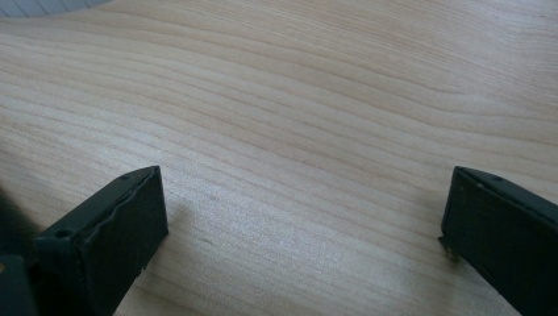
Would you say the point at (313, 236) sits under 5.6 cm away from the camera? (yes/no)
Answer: no
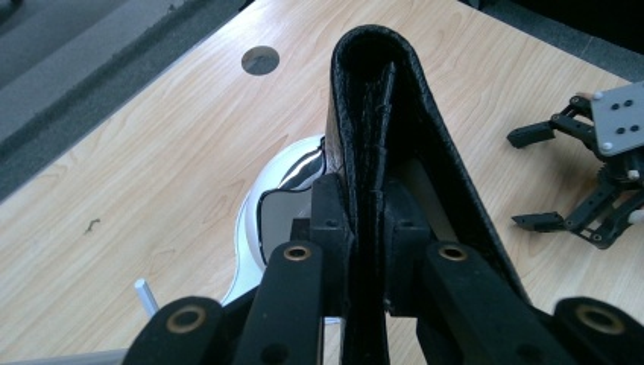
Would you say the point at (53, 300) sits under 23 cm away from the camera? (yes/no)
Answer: no
